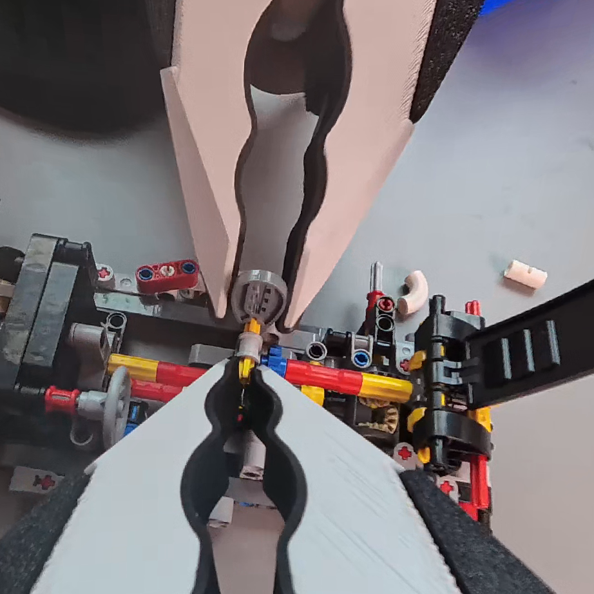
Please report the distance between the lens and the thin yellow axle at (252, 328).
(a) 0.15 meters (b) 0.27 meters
(a)
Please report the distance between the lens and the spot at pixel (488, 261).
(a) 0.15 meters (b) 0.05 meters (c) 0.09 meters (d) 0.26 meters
(d)
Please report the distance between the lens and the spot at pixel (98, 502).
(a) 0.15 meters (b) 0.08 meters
(b)
